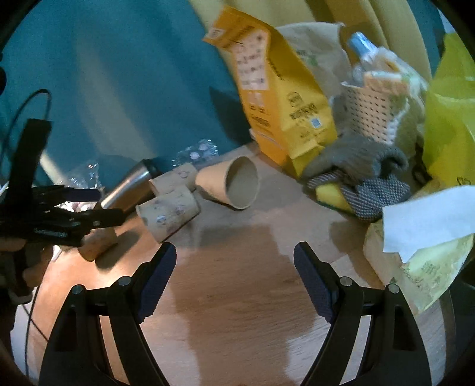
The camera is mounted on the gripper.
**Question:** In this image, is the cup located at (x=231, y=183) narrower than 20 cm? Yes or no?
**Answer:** yes

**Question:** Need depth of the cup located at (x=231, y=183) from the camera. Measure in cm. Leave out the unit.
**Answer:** 25.7

